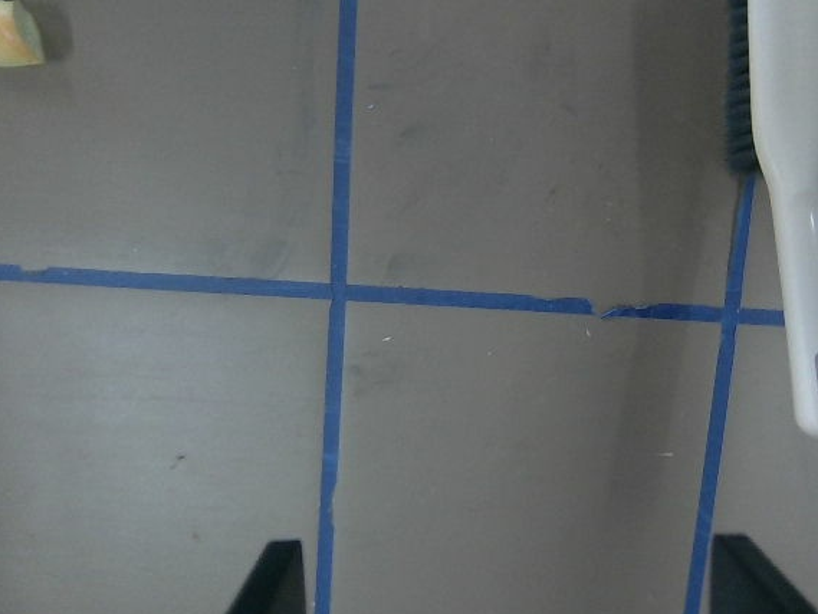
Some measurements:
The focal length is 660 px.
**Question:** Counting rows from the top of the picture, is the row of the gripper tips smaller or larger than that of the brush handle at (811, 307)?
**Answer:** larger

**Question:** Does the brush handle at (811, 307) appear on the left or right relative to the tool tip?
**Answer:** right

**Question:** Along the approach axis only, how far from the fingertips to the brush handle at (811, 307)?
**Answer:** 17.2 cm

